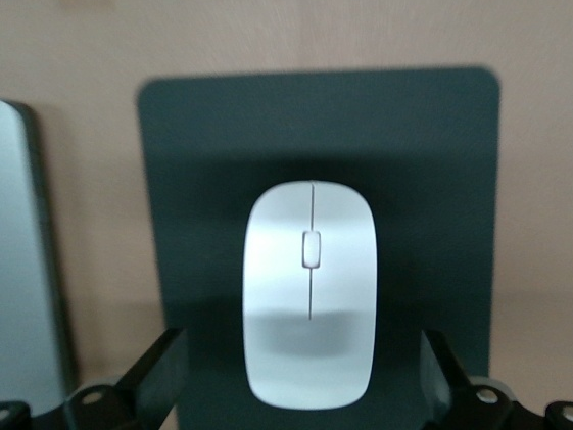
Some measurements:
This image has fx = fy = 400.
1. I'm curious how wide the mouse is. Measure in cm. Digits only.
5.8
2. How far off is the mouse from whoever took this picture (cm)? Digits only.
16.9
